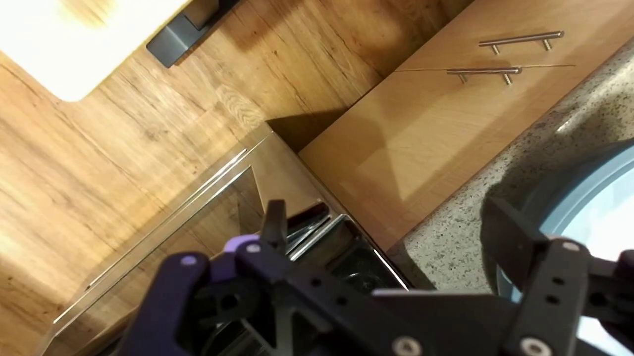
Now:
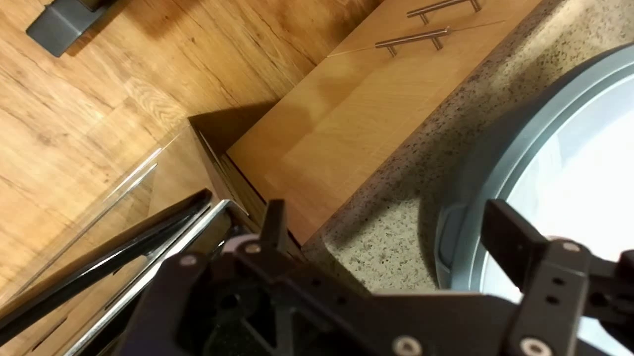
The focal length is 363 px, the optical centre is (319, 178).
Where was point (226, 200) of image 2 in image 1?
[343, 215]
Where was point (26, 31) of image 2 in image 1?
[146, 46]
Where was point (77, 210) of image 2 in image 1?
[170, 196]
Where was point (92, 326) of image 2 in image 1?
hidden
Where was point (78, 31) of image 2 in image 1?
[185, 47]
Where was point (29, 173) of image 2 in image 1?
[136, 163]
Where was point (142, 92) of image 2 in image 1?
[230, 98]
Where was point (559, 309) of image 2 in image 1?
on the gripper
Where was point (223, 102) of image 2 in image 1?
[296, 108]
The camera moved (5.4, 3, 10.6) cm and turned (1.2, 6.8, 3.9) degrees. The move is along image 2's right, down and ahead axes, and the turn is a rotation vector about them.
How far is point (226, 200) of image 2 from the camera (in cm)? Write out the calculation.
Match in image 1: (343, 215)
Lens distortion: small
Corrected for the turn = (343, 215) rotated by (-1.2, -6.8, -3.9) degrees = (303, 222)
Disparity in x = 303 - 226 = 77 px
Pixels from centre = 303 - 319 = -16 px
Depth = (focal length * move right - pixels from centre * move ahead) / disparity = (363 * 5.4 - (-16) * 10.6) / 77 = (1960.2 - (-169.6)) / 77 = 2129.8 / 77 = 27.7 cm
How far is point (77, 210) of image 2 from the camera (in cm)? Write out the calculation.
Match in image 1: (170, 196)
Lens distortion: small
Corrected for the turn = (170, 196) rotated by (-1.2, -6.8, -3.9) degrees = (119, 217)
Disparity in x = 119 - 77 = 42 px
Pixels from centre = 119 - 319 = -200 px
Depth = (focal length * move right - pixels from centre * move ahead) / disparity = (363 * 5.4 - (-200) * 10.6) / 42 = (1960.2 - (-2120)) / 42 = 4080.2 / 42 = 97.1 cm
